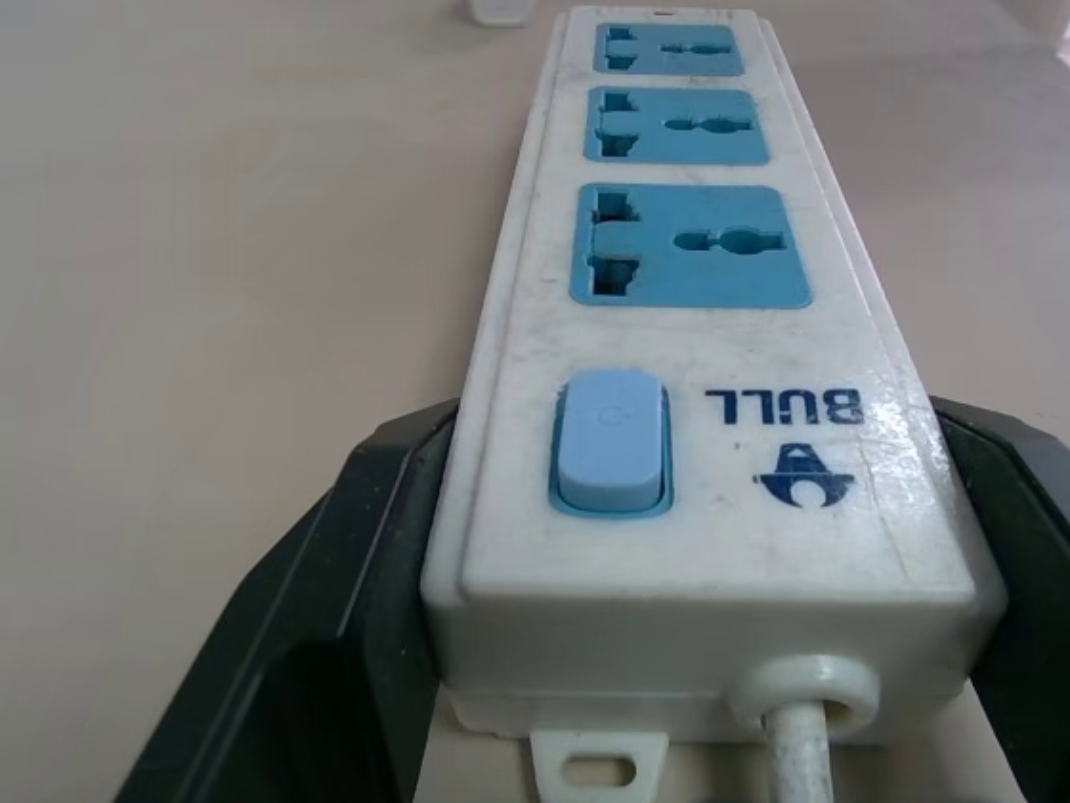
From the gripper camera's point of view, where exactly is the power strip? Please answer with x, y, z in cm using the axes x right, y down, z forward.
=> 0.9, 1.6, 7.5
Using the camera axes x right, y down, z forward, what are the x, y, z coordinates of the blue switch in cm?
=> 0.0, 0.5, 8.1
